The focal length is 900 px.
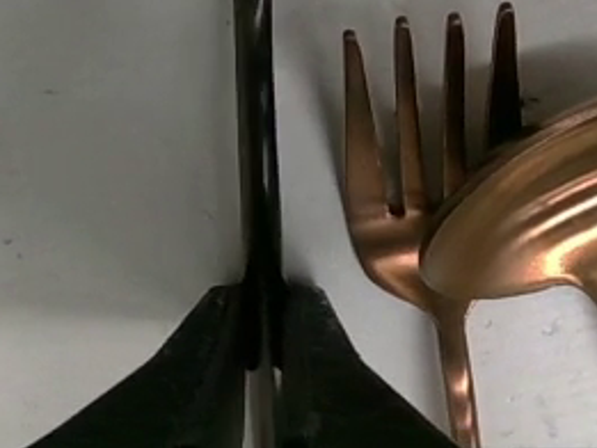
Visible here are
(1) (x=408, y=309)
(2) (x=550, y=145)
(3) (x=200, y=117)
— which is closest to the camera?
(2) (x=550, y=145)

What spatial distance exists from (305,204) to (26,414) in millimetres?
71

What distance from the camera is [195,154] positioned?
5.17 inches

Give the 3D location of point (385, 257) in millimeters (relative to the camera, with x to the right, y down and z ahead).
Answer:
(13, 5, 139)

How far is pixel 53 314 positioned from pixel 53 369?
1.3 cm

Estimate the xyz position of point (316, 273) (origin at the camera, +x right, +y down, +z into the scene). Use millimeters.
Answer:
(3, 8, 146)

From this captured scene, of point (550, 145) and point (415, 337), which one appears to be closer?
point (550, 145)

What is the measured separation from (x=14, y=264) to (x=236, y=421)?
4.7cm

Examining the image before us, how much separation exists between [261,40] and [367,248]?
0.039 meters

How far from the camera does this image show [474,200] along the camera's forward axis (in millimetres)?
110

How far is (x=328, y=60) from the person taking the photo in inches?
4.81

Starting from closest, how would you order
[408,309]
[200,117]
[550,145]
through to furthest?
[550,145] < [200,117] < [408,309]

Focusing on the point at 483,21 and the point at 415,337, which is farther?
the point at 415,337

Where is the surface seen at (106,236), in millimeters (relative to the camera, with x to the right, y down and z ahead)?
(-30, 2, 141)

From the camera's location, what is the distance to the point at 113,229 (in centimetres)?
14.0

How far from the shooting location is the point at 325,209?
5.43 inches

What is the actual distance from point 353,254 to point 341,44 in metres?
0.037

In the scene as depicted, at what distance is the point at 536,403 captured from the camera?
166mm

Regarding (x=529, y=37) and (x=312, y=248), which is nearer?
(x=529, y=37)

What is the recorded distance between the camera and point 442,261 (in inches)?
4.73

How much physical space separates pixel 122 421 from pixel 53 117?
55 mm

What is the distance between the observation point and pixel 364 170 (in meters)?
0.130

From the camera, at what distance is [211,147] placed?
0.429 feet
